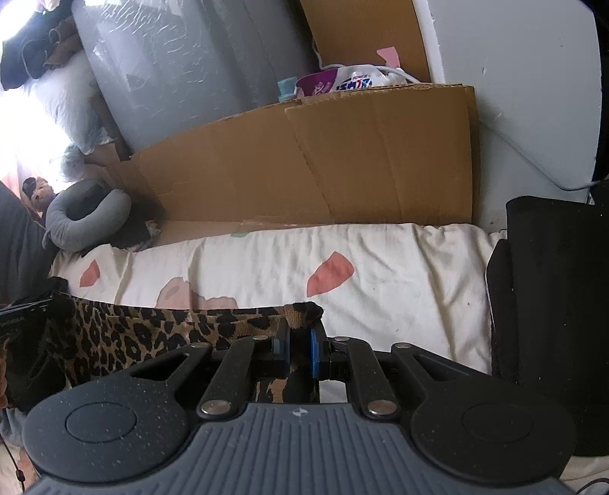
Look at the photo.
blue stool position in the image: not in the image
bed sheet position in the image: (400, 274)
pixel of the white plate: no white plate visible
